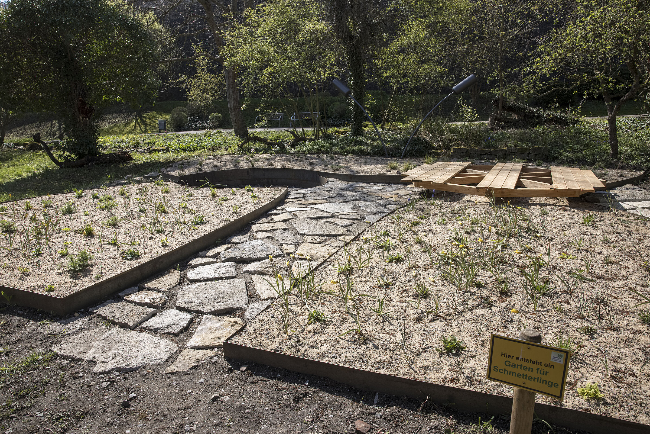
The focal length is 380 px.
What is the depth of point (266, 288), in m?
3.479
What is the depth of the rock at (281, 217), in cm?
527.3
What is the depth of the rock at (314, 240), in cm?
444.5
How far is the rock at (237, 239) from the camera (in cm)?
457.4
